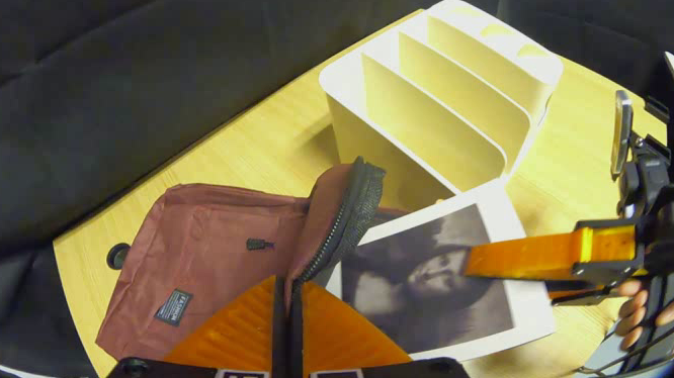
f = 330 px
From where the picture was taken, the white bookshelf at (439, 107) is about 34.6 centimetres away.
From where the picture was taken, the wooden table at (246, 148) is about 54.4 centimetres away.
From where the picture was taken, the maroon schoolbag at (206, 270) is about 34.1 centimetres away.
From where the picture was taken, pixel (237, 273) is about 34.5 centimetres away.
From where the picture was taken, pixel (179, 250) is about 34.5 centimetres away.
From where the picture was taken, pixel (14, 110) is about 22.2 centimetres away.
